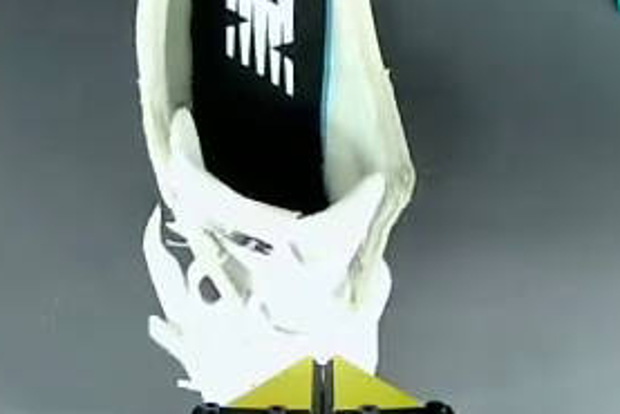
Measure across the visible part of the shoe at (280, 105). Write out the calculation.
Physical size ≈ 7.9 cm
Opposite edges: (141, 110), (394, 101)
Apparent size = √((394 - 141)² + (110 - 101)²) = 253 px
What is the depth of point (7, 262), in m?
0.21
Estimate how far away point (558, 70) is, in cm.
26.1
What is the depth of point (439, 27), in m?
0.24
